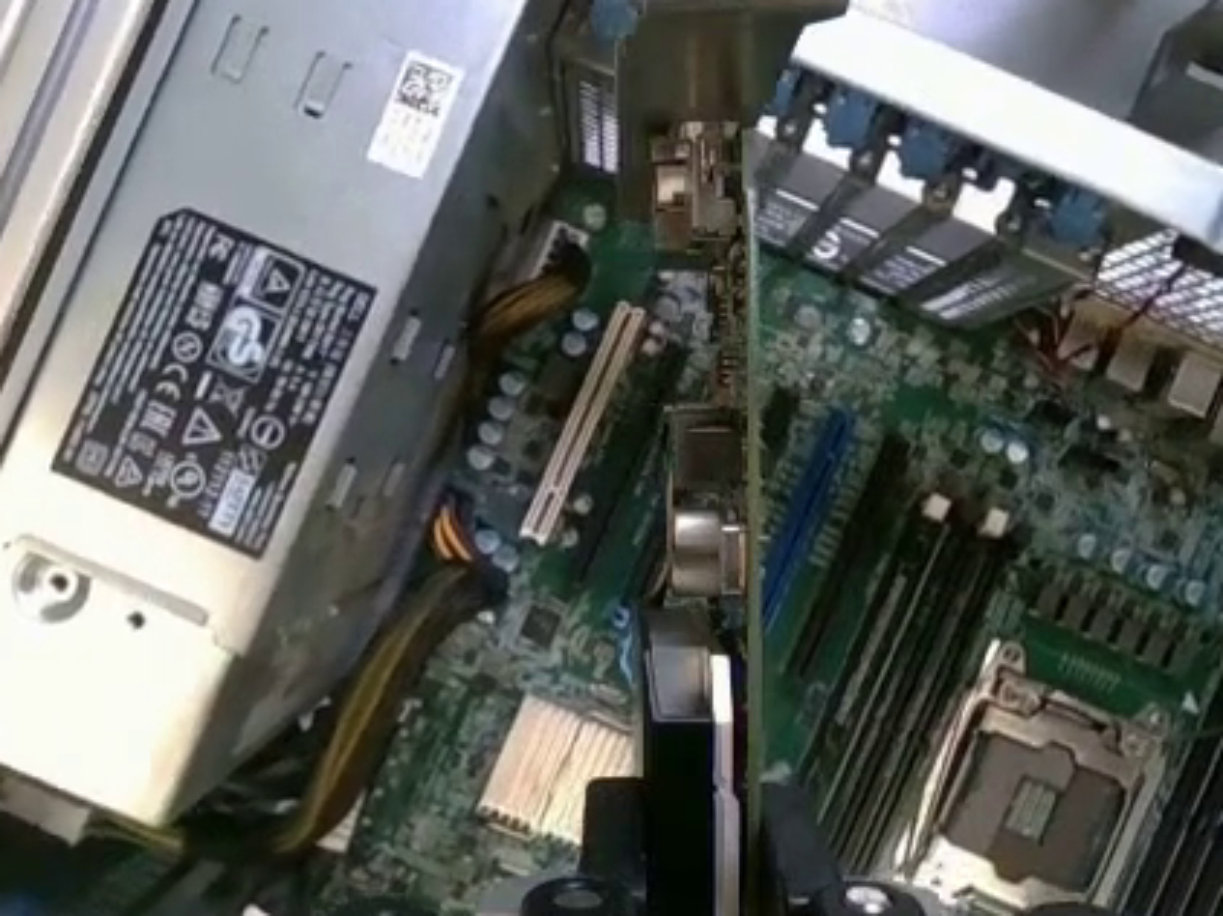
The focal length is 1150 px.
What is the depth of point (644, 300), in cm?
39.3
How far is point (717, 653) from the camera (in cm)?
16.0
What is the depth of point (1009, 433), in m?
0.393
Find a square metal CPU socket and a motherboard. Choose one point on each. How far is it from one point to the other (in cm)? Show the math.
Square metal CPU socket: pixel (1041, 784), depth ≈ 39.4 cm
Motherboard: pixel (1073, 555), depth ≈ 39.6 cm
Offset in the image plane ≈ 8.0 cm
Depth offset = 39.6 − 39.4 = 0.2 cm
Straight-line distance = √(offset in the image plane² + depth offset²) = √(8.0² + 0.2²) = 8.0 cm
